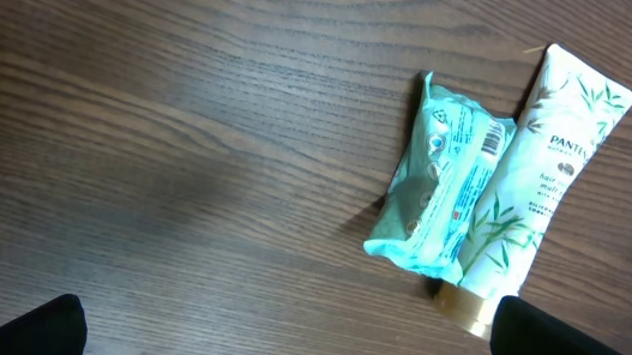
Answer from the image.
Compared with the jaws, is the white Pantene tube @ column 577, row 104 on the left or the right?
Right

gripper pushed 40 centimeters where it points... still short of the teal packet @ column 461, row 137?
No

What's the depth to the white Pantene tube?
Around 27.5 centimeters

Quick one: lateral offset from the jaws to the teal packet?
11.3 centimeters to the right

